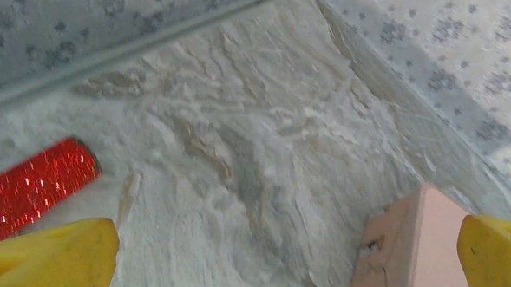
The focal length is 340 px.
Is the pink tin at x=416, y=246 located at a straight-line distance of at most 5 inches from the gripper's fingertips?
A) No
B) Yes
A)
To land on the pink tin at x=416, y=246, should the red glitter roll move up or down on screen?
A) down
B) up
A)
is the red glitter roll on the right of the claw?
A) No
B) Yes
A)
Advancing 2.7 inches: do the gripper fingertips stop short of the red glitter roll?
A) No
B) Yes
B)
